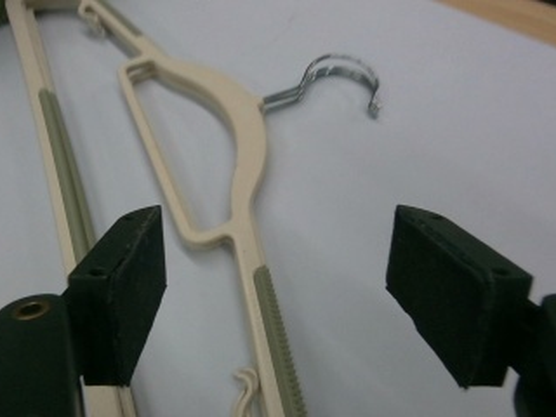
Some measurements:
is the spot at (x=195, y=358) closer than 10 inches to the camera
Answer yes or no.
yes
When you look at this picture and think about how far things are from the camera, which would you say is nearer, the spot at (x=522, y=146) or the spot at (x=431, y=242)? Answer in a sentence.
Of the spot at (x=522, y=146) and the spot at (x=431, y=242), the camera is closer to the spot at (x=431, y=242).
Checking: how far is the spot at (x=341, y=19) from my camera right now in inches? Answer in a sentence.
In this image, the depth of the spot at (x=341, y=19) is roughly 12.0 inches.
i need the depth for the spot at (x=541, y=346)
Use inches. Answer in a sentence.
The spot at (x=541, y=346) has a depth from the camera of 2.6 inches.
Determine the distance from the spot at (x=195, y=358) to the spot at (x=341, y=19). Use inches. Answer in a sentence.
Taking depth into account, the spot at (x=195, y=358) and the spot at (x=341, y=19) are 10.7 inches apart.
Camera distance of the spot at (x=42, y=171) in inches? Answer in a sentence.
The spot at (x=42, y=171) appears at a camera distance of 8.4 inches.
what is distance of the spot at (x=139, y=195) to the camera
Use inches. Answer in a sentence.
From the lens, the spot at (x=139, y=195) is about 8.1 inches away.
